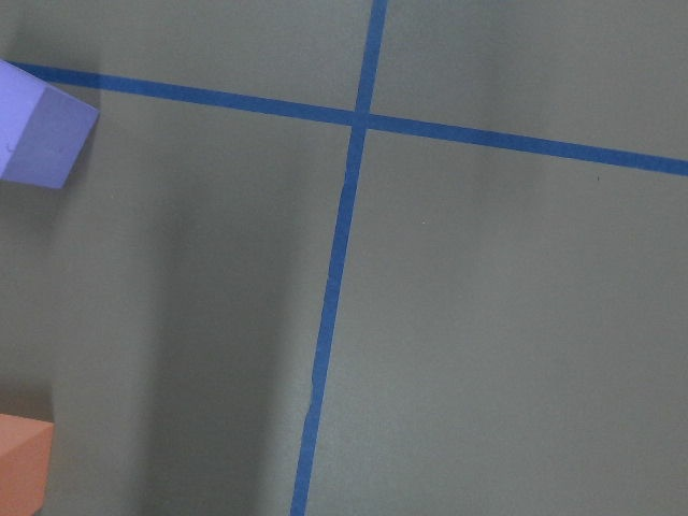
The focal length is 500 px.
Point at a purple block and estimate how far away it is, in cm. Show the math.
Position in the image: (46, 124)
Edges: (4, 178), (50, 85)
Size in the image = sqrt((50 - 4)**2 + (178 - 85)**2) = 104 px
Actual size ~ 6.1 cm
Distance = focal length * actual size / size in the image = 500 * 6.1 / 104 = 29.3 cm
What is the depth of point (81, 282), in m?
0.345
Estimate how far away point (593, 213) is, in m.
0.336
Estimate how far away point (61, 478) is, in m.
0.350
